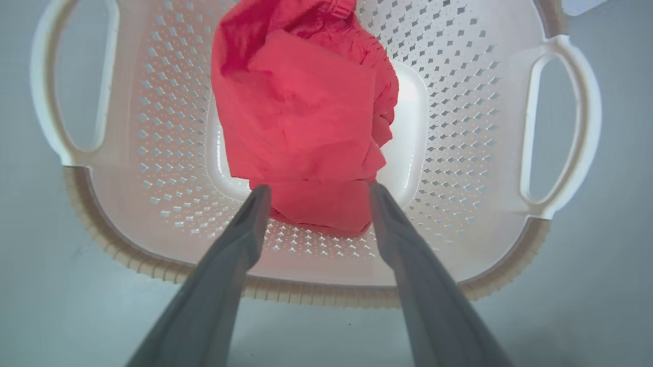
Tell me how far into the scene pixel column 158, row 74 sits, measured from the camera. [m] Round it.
0.19m.
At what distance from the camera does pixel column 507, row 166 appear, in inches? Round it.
8in.
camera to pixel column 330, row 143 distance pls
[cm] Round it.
17cm.
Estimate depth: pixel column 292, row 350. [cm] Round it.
30cm.
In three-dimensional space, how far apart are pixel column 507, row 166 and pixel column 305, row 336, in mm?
283mm.
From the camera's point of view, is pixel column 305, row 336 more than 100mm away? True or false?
True.
